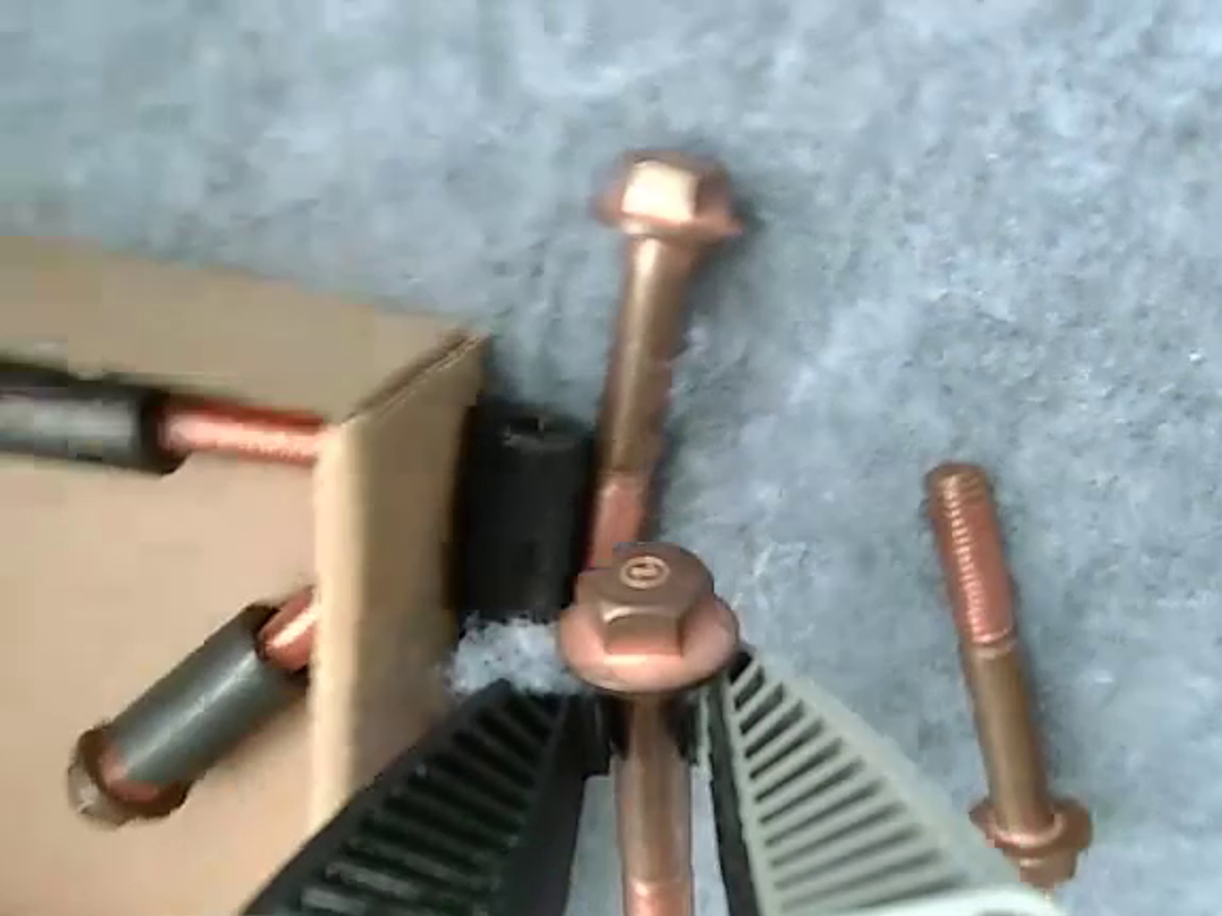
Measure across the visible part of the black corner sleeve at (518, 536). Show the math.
True span ≈ 3.2 cm
Edges: (511, 617), (532, 406)
Span in the image = √((532 - 511)² + (617 - 406)²) = 212 px
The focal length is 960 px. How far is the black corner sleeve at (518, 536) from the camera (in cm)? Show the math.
Depth = focal length × true span / span in the image = 960 × 3.2 / 212 = 14.5 cm
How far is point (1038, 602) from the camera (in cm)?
15.5
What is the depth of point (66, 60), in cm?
13.0
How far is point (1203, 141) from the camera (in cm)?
12.5
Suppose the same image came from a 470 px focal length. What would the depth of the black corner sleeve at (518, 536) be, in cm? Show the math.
Depth = focal length × true span / span in the image = 470 × 3.2 / 212 = 7.1 cm
